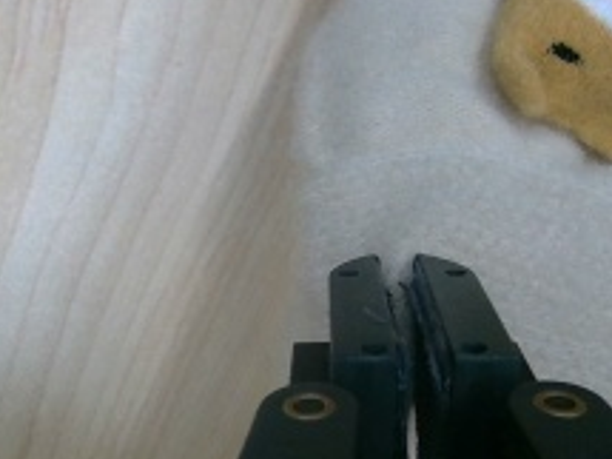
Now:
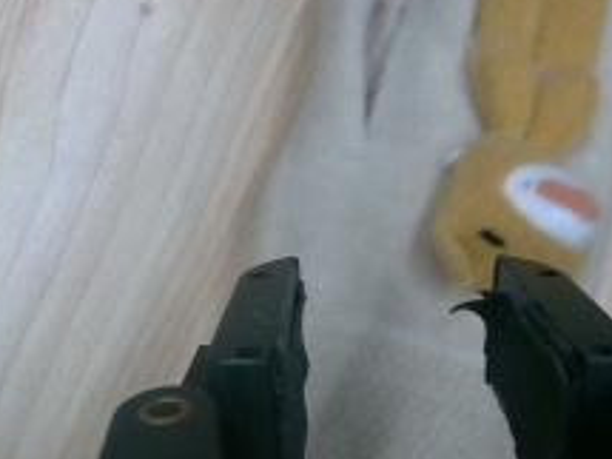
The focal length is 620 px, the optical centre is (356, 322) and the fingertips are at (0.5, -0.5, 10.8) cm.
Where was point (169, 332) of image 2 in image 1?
[227, 250]
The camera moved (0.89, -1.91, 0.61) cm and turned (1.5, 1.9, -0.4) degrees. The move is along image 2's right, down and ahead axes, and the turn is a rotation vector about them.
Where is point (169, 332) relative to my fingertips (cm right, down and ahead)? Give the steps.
Match in image 1: (227, 250)
Lens distortion: small
Corrected for the turn = (227, 250) rotated by (-1.5, -1.9, 0.4) degrees = (206, 265)
Disparity in y = 265 − 332 = -67 px
Pixels from centre = 265 − 322 = -57 px
Depth = (focal length × move down − pixels from centre × move ahead) ÷ disparity = (620 × (-1.91) − (-57) × 0.61) ÷ (-67) = (-1184.2 − (-34.77)) ÷ (-67) = -1149.43 ÷ (-67) = 17.2 cm
Right of the camera = (x − centre x) × depth ÷ focal length = (169 − 356) × 17.2 ÷ 620 = -5.2 cm
Down from the camera = (y − centre y) × depth ÷ focal length = (332 − 322) × 17.2 ÷ 620 = 0.3 cm
From the fingertips = (right, down, depth) − fingertips = (-5.2, 0.3, 17.2) − (0.5, -0.5, 10.8) = (-5.7, 0.8, 6.4) cm
Between the fingers? no
